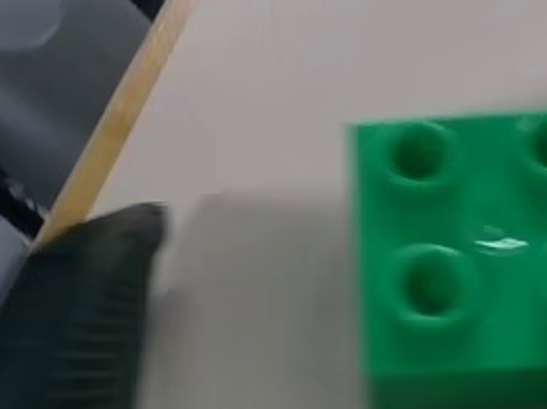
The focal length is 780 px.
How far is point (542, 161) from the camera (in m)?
0.088
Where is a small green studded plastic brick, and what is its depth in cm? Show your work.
Pixel: (508, 295)
Endpoints: (499, 117), (519, 406)
Span in pixels = √((519 - 499)² + (406 - 117)²) = 290 px
Physical span ≈ 3.2 cm
Distance = focal length × physical span / span in pixels = 780 × 3.2 / 290 = 8.6 cm
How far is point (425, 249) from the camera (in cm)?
7.8
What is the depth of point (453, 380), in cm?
7.7
